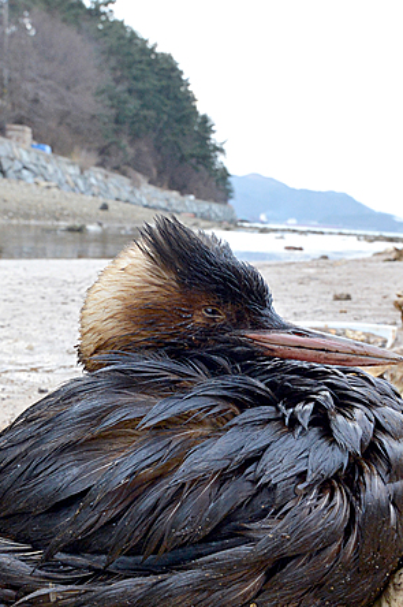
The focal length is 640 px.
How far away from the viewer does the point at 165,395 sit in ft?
6.03

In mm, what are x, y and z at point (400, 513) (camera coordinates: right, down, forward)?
(493, 518, 1536)

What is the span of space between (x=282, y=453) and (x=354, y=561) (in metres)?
0.30

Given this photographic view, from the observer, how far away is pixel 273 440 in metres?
1.60

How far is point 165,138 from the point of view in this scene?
65.4 m

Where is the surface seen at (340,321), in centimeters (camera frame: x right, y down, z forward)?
(143, 19, 655)

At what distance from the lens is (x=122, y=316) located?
2.24m

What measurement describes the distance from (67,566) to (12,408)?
241 centimetres

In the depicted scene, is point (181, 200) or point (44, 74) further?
point (181, 200)

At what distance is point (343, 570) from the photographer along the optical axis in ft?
4.77

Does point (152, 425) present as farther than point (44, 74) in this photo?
No

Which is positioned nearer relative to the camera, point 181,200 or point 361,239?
point 361,239

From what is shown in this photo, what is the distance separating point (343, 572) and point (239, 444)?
1.28 ft

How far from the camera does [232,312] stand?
221 cm

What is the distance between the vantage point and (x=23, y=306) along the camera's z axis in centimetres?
758

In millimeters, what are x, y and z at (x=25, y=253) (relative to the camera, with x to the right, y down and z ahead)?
(-4034, -1115, 15136)

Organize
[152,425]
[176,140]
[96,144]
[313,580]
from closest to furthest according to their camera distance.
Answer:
[313,580]
[152,425]
[96,144]
[176,140]

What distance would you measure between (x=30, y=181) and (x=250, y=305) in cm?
3933

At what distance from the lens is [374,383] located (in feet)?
6.43

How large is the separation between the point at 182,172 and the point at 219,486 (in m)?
68.9

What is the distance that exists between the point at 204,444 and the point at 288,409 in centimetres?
27

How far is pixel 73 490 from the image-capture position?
5.21 ft

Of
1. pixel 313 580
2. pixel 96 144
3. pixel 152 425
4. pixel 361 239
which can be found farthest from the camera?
pixel 96 144
